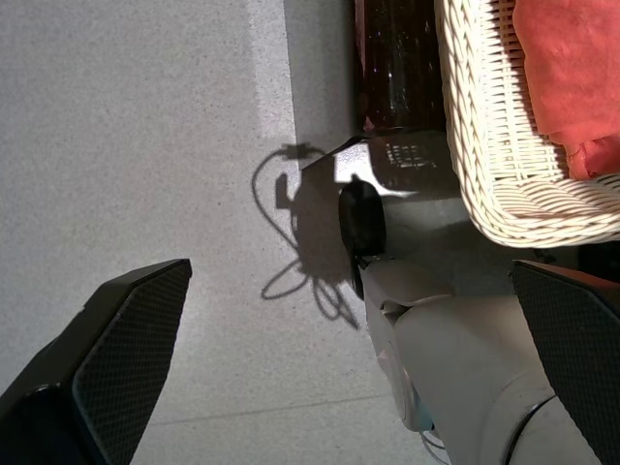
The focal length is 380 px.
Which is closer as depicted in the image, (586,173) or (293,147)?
(586,173)

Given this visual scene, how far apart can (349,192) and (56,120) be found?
50.4 cm

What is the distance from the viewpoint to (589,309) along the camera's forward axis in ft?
0.241

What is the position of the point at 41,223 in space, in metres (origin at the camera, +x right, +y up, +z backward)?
(-0.467, 0.027, -0.652)

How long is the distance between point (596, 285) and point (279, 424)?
0.688 metres

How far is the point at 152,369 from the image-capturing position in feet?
0.288

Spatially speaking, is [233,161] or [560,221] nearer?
[560,221]

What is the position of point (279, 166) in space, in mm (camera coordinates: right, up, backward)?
(-47, 116, -608)

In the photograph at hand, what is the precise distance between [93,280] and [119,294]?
67.2cm

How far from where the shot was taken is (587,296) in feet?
0.243

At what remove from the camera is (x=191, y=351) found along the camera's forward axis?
2.179 feet

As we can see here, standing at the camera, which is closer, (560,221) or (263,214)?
(560,221)

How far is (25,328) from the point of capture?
26.81 inches

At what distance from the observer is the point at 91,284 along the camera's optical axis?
0.660 metres

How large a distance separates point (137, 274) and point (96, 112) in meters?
0.651

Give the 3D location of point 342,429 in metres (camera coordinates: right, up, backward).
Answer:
(0.060, -0.336, -0.662)

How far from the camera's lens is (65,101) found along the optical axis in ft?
2.033

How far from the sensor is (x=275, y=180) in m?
0.612

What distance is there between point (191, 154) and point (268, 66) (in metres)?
0.187

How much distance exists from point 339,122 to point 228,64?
1.179 feet

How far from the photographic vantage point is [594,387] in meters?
0.074
